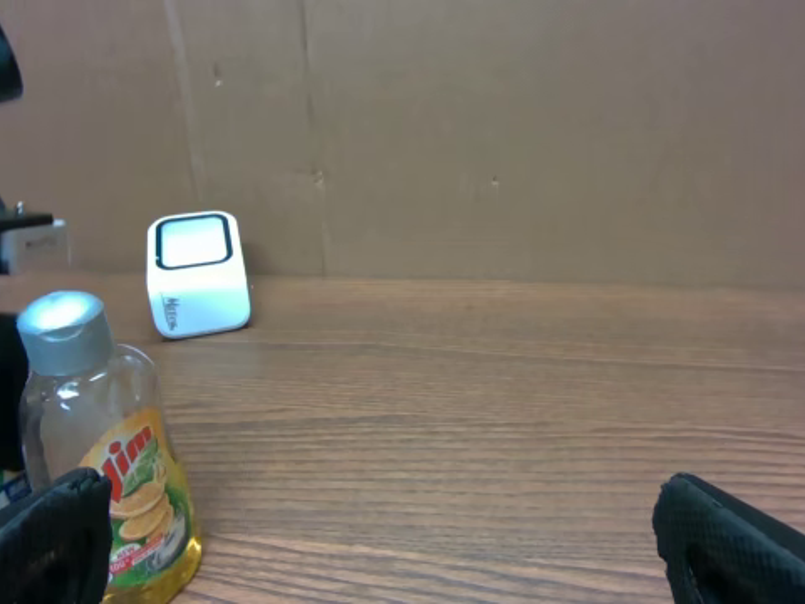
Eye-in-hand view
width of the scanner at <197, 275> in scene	8.8 cm
